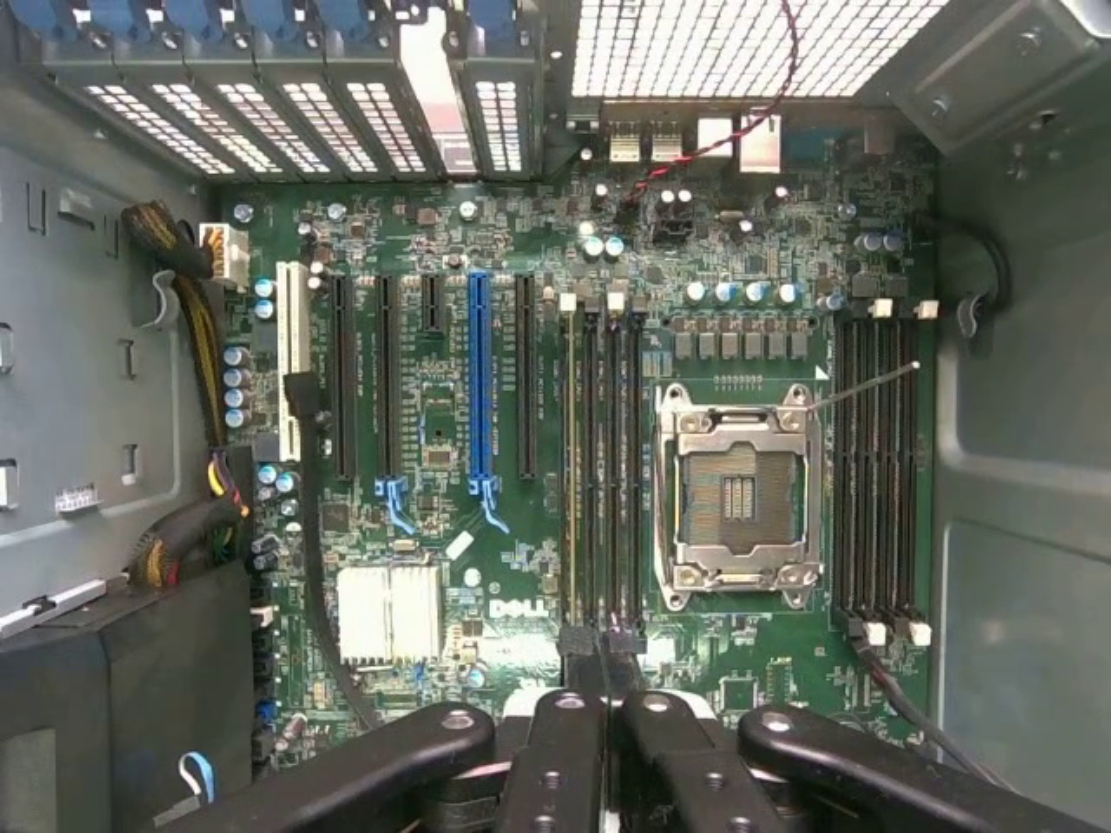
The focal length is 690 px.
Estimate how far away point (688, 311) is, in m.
0.310
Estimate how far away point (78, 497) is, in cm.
22.2
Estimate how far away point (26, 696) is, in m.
0.181
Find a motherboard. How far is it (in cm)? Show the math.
Position in the image: (669, 493)
Endpoints: (255, 459), (932, 434)
Span in the image = √((932 - 255)² + (459 - 434)²) = 677 px
Physical span ≈ 30.8 cm
Distance from the camera = focal length · physical span / span in the image = 690 · 30.8 / 677 = 31.4 cm
